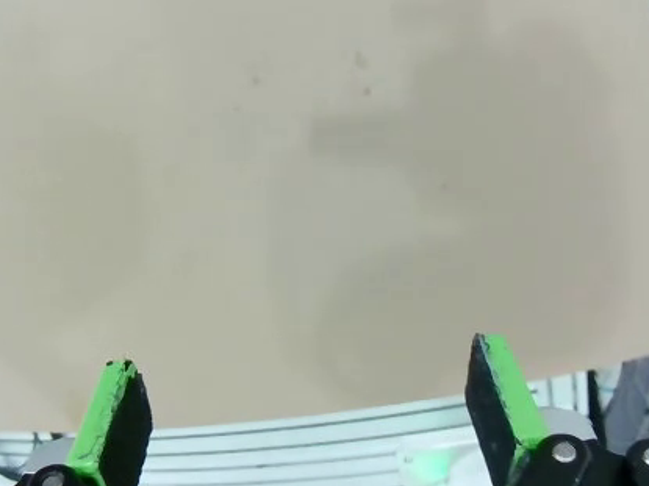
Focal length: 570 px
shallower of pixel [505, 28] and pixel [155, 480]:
Pixel [505, 28]
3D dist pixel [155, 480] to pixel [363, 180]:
60 cm
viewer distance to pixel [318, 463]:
69 cm
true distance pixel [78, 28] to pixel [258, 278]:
25 cm
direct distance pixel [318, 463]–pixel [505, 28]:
56 cm
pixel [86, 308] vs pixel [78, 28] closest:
Pixel [78, 28]
